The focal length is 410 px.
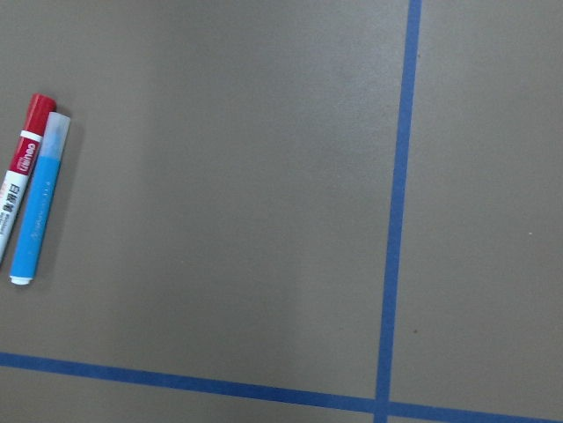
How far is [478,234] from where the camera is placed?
0.310 meters

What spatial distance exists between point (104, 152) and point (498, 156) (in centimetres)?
31.1

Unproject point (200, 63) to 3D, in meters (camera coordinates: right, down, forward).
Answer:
(-0.067, -0.120, 0.331)

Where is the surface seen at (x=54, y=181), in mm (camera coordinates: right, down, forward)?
(-177, -23, 315)

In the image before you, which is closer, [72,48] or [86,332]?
[86,332]

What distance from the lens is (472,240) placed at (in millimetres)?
309

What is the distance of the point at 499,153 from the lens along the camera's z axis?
317 millimetres

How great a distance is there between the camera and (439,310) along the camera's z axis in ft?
0.997

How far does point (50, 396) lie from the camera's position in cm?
30.3

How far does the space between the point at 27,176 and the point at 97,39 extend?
12.6 cm

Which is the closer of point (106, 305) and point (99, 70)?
point (106, 305)

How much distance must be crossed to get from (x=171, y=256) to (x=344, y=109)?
0.583 feet

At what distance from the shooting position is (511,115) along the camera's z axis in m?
0.320

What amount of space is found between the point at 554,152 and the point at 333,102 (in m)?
0.177

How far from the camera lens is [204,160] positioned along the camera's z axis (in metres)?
0.322

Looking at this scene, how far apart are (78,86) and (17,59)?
5.9cm

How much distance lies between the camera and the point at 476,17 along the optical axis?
330 millimetres

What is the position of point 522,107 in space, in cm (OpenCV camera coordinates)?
(19.0, -8.2, 32.1)

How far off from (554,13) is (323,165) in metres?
0.228

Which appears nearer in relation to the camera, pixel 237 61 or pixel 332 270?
pixel 332 270

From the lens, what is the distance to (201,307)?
0.308 meters
